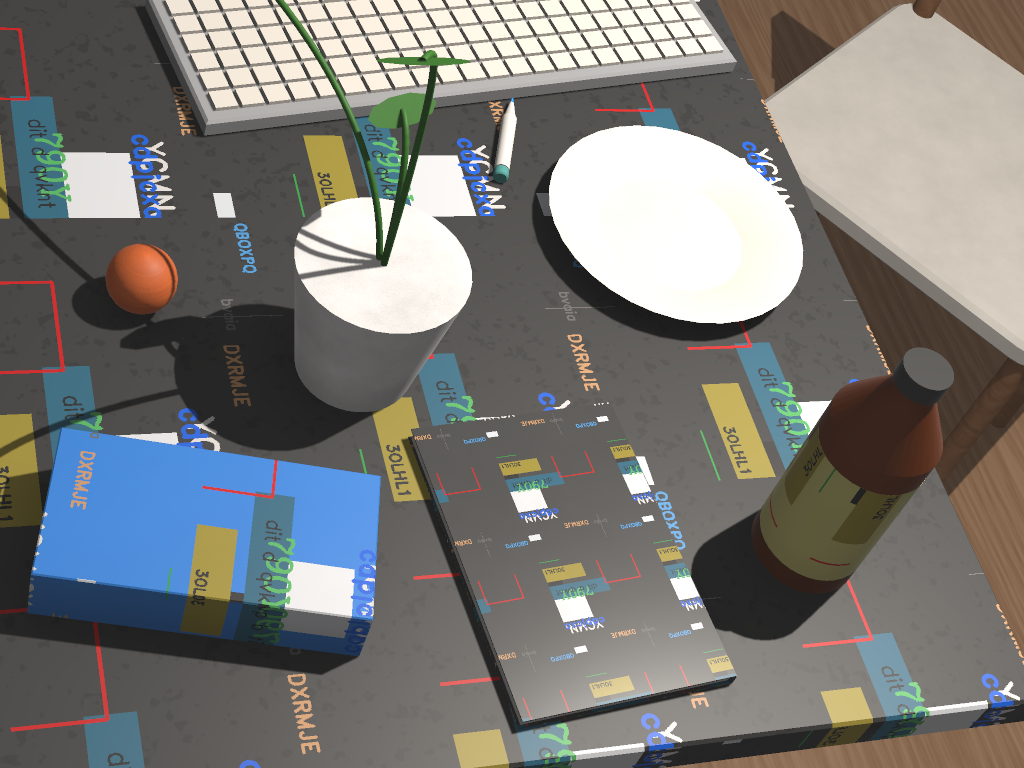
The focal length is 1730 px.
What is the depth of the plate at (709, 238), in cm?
121.0
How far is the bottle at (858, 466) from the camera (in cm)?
97.4
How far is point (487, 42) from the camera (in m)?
1.281
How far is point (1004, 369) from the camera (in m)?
1.878
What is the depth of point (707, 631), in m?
1.013
